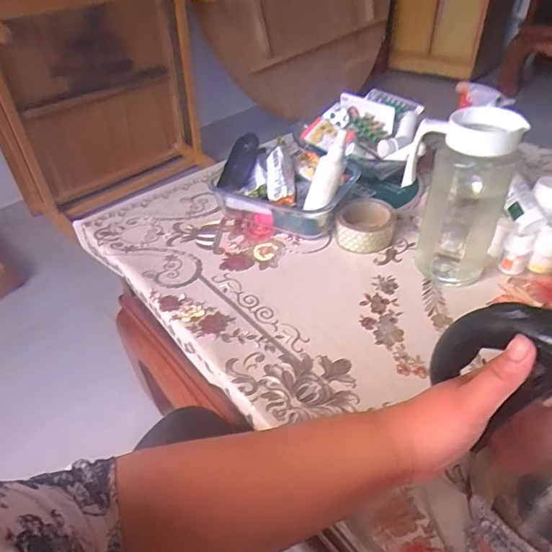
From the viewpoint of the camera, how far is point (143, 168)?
6.018 feet

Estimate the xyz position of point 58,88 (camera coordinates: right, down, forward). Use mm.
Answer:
(-729, -627, 1433)

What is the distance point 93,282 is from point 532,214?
55.55 inches

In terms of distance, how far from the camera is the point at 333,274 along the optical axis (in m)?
0.582

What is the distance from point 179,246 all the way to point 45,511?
0.450 m

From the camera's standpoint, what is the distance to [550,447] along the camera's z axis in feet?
0.915

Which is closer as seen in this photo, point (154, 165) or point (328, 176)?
point (328, 176)

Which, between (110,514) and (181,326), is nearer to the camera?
(110,514)

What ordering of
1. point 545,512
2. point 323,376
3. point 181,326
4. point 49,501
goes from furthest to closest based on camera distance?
point 181,326 → point 323,376 → point 545,512 → point 49,501

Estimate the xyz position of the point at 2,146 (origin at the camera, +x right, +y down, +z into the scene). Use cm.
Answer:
(-98.8, -46.7, 154.9)

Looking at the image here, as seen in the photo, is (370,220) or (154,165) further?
(154,165)

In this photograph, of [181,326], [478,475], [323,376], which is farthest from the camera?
[181,326]

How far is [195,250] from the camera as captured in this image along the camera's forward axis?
0.656m

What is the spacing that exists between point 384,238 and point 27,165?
4.861 ft

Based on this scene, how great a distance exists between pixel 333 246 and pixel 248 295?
0.153 metres

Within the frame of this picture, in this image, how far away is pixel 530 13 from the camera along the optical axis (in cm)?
211.1

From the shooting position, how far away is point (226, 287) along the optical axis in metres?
0.580

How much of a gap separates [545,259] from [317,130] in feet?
1.348

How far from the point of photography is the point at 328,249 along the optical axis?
2.061 feet

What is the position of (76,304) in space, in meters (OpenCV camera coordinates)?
(-0.696, 0.099, 1.497)

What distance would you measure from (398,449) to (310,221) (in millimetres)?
408

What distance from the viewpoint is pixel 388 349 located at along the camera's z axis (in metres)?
0.487

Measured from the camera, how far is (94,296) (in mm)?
1519
